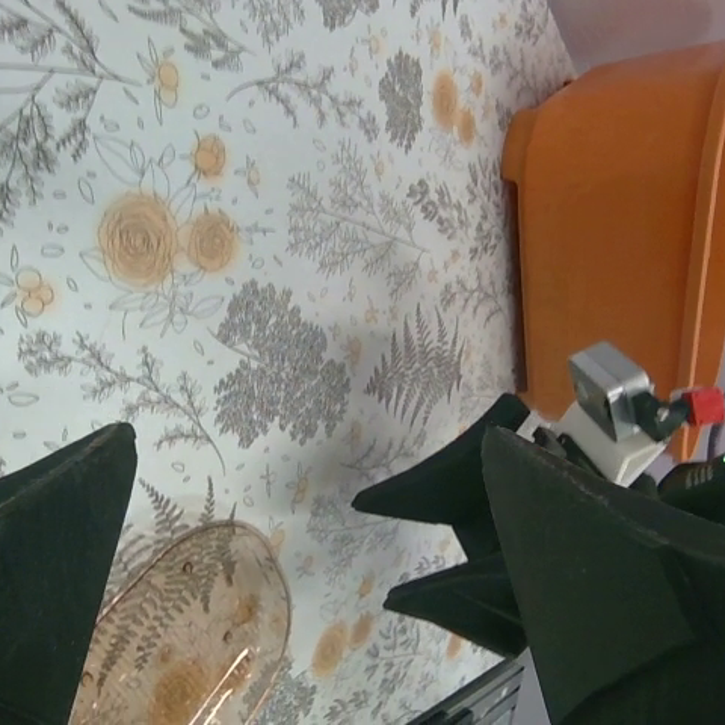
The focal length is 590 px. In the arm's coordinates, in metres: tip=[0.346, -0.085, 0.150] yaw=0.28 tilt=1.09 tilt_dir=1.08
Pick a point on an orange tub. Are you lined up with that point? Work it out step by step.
Orange tub: pixel (629, 166)
Where the gripper would land if lowered straight down: (36, 375)
Offset right in the picture ≈ 0.415 m
Offset up in the picture ≈ 0.115 m
Picture right, in the arm's axes = (cos(yaw), sin(yaw)) = (cos(0.28), sin(0.28)) = (0.961, 0.276)
Picture up, in the arm's axes = (-sin(yaw), cos(yaw)) = (-0.276, 0.961)
Move = offset right × picture right + offset up × picture up = 0.415 × (0.961, 0.276) + 0.115 × (-0.276, 0.961) = (0.367, 0.225) m
Target = tip + move = (0.346, -0.085) + (0.367, 0.225) = (0.713, 0.140) m
Distance to move = √(0.367² + 0.225²) = 0.430 m
Lined up (within 0.02 m)? 0.430 ≥ 0.02, so no
